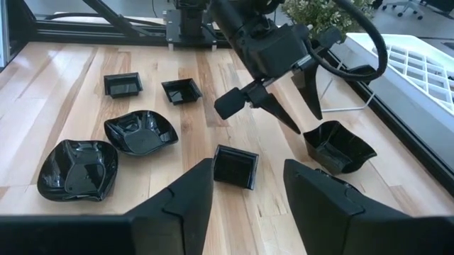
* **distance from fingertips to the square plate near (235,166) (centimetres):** 22.5
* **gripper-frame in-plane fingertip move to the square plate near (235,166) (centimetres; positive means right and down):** (0.1, 11.2)
